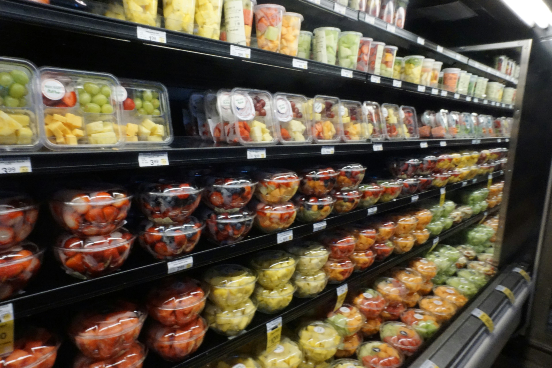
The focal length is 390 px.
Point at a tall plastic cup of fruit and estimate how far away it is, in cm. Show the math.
Location: (269, 26)
Edge pixels: (269, 4), (269, 51)
Span in the image = 51 − 4 = 47 px
True span ≈ 12.7 cm
Distance = focal length × true span / span in the image = 390 × 12.7 / 47 = 105.4 cm
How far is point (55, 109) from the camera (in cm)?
75.9
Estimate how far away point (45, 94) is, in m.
0.745
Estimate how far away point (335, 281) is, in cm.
134.8
